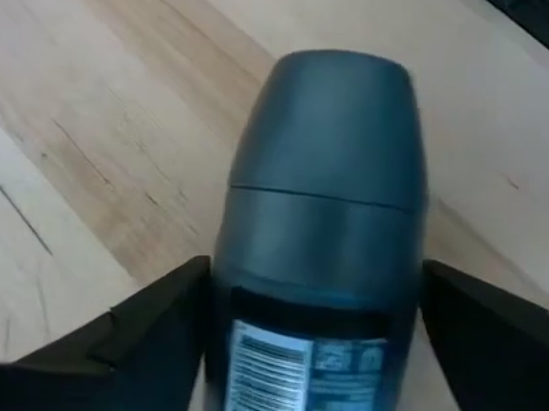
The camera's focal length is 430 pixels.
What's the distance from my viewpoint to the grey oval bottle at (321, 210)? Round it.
About 8 cm
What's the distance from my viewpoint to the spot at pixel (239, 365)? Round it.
About 8 cm
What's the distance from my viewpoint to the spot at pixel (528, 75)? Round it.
About 14 cm
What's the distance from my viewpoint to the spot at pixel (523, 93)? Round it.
About 14 cm
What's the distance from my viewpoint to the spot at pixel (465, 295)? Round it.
About 8 cm
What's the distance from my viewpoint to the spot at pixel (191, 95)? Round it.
About 13 cm
